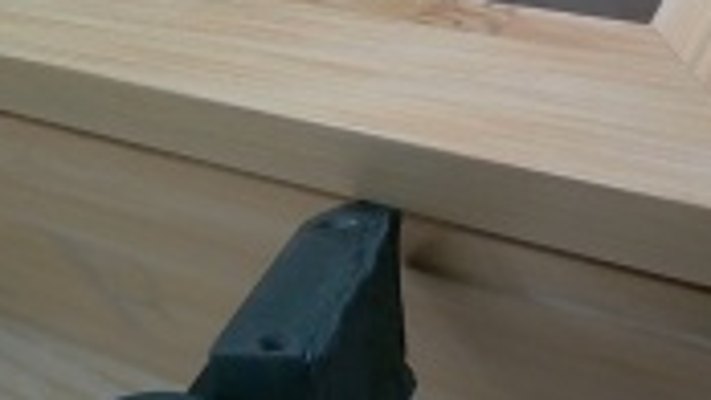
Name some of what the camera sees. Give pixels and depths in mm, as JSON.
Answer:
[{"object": "box", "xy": [300, 67], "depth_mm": 96}]

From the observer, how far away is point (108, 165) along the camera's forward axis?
130mm

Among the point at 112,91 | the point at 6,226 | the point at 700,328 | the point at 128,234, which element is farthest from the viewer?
the point at 6,226

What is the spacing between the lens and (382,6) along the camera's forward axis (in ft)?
0.330

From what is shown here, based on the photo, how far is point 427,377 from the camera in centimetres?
12.6

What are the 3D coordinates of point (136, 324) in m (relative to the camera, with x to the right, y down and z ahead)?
(-0.042, 0.025, 0.188)

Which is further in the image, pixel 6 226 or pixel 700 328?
pixel 6 226

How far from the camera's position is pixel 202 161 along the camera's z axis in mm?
109

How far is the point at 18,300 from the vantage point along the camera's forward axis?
0.217m

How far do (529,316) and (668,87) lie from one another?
29 mm

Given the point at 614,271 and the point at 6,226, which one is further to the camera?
the point at 6,226

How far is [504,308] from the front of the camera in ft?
0.313

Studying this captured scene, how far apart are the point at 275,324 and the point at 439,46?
1.40 inches

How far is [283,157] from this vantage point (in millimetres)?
96

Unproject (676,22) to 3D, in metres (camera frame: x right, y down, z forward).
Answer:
(0.033, -0.018, 0.087)

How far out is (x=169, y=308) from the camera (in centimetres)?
17.3
